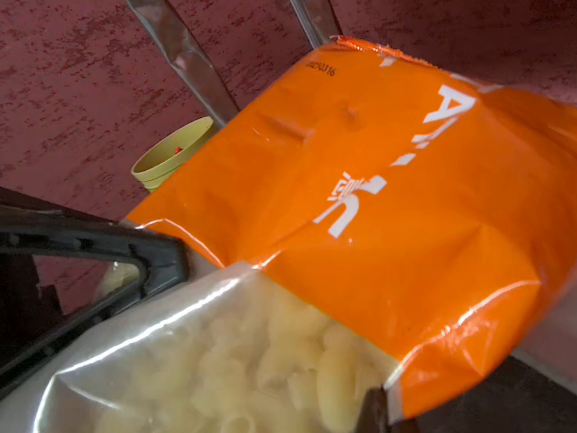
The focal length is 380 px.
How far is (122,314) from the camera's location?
14.8 centimetres

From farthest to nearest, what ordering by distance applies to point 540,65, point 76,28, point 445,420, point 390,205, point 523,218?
point 76,28
point 540,65
point 445,420
point 390,205
point 523,218

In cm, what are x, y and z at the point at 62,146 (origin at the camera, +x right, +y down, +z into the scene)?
(-28.5, -8.8, 58.1)

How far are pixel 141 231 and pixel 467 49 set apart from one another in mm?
500

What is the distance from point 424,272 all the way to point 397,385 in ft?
0.087

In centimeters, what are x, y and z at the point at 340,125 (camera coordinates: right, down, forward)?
(2.2, -3.4, 14.8)

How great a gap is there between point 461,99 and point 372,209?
1.97 inches

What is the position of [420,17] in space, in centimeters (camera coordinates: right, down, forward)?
(19.2, -27.3, 51.0)

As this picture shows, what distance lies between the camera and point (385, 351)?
9.2 cm

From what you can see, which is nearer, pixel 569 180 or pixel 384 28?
pixel 569 180

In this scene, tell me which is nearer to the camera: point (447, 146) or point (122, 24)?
point (447, 146)

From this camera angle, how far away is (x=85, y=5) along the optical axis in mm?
560

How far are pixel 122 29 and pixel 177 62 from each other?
0.230m

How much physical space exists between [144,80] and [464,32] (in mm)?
463

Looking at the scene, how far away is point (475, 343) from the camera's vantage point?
0.270 feet

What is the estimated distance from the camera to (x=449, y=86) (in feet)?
0.414

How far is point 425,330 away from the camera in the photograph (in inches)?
3.50

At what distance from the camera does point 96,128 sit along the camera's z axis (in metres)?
0.594

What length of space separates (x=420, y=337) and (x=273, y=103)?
124 millimetres

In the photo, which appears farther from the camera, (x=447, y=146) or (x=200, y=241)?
(x=200, y=241)

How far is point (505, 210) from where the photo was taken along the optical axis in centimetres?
9.0

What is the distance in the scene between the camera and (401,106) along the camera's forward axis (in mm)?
134

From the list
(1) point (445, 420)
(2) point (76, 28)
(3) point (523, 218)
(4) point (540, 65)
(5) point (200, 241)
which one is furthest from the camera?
(2) point (76, 28)
